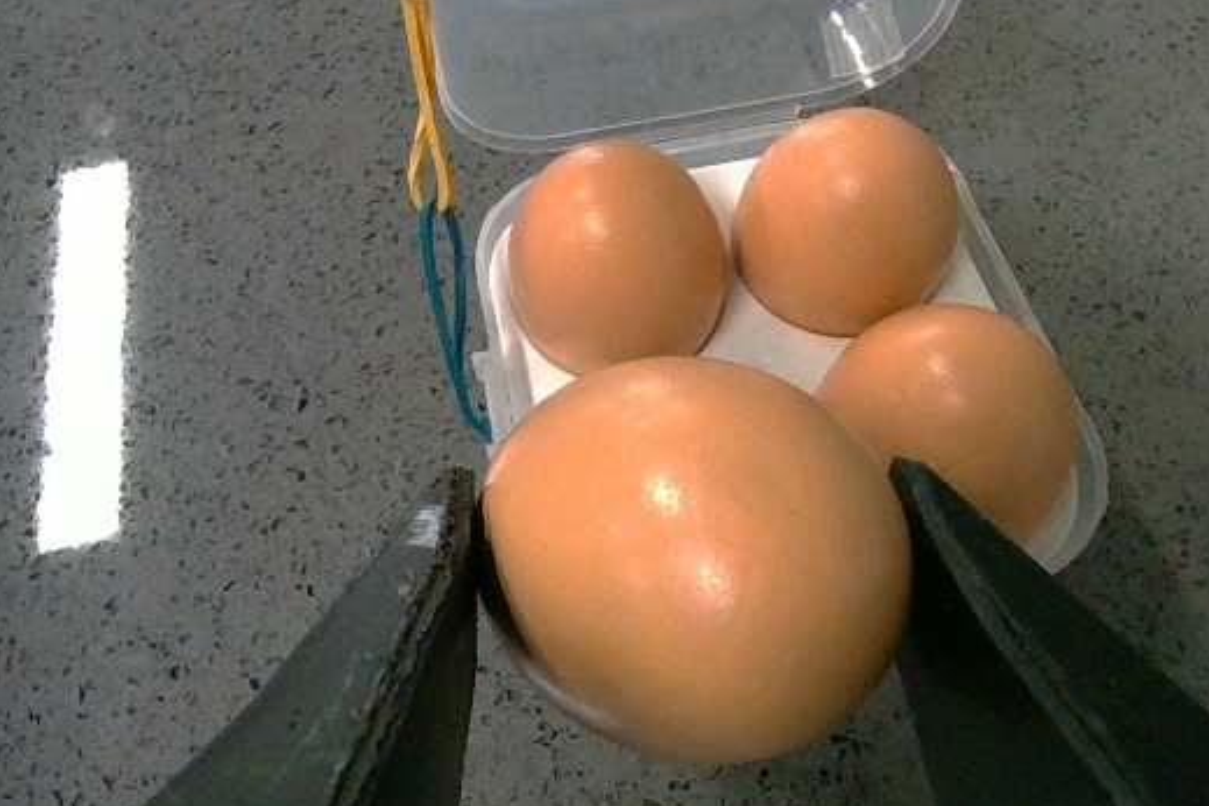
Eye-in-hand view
**Question:** Which side of centre, right or left, is the only one the part of the box seen at (1086, 499) is absent from?
**Answer:** Left.

**Question:** Does the part of the box seen at (1086, 499) fall inside the left half of the frame?
**Answer:** No.

